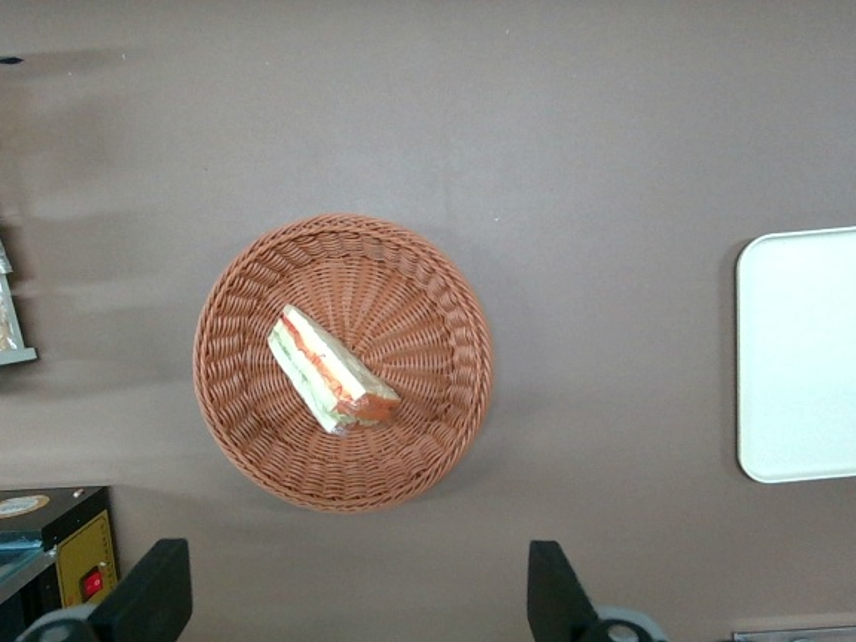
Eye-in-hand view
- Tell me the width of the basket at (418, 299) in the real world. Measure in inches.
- 11.5 inches, roughly.
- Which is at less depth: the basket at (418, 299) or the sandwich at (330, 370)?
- The closer one is the sandwich.
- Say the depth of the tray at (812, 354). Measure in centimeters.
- The camera is 60.7 centimeters from the tray at (812, 354).
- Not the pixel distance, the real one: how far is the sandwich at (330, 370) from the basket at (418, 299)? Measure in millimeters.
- Estimated: 134 millimeters.
